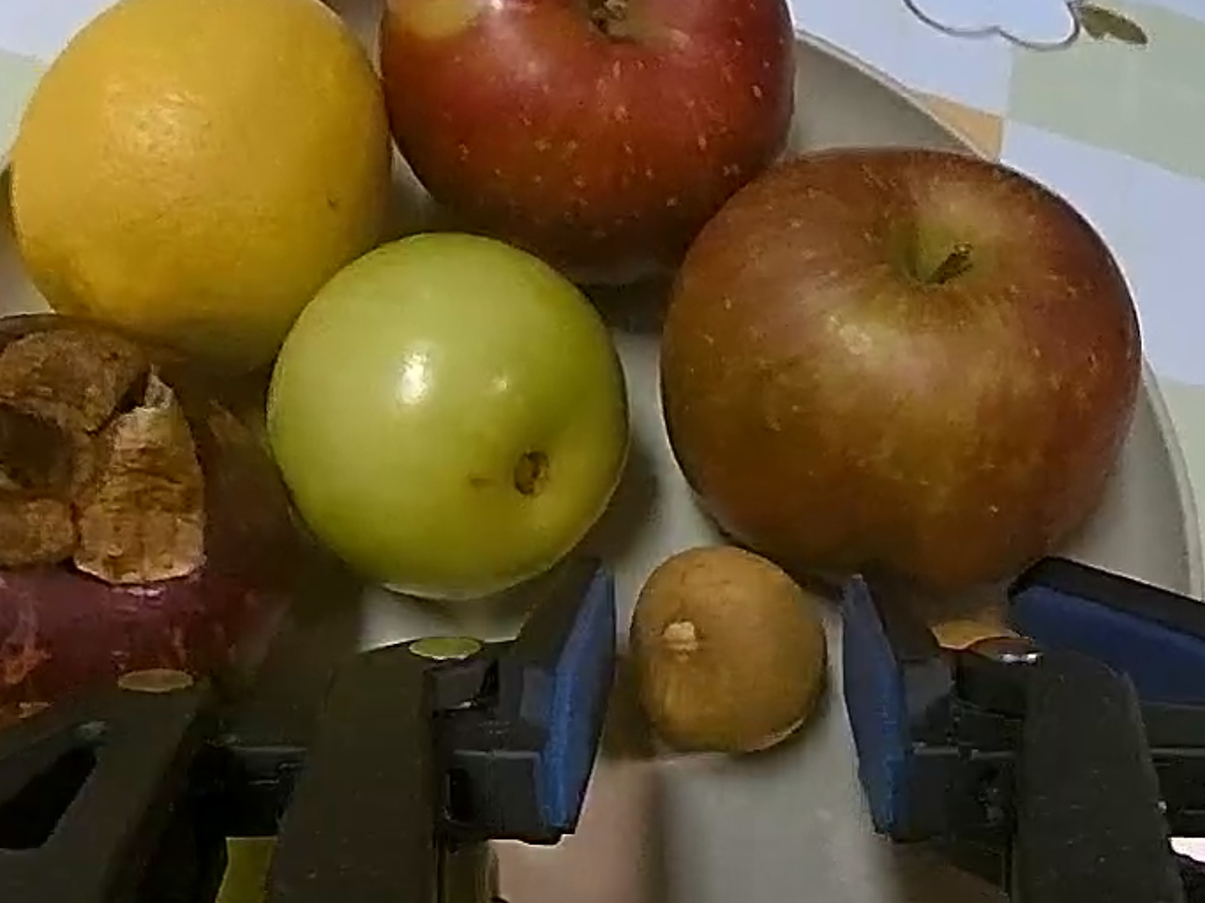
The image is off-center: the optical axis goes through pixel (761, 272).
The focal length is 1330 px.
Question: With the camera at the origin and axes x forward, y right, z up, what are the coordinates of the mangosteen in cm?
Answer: 11.7, -6.7, -2.5

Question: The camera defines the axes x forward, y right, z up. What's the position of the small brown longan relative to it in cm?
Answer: 15.9, 0.0, -4.6

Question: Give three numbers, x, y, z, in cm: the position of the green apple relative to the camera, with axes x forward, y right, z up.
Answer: 15.2, -3.2, -1.6

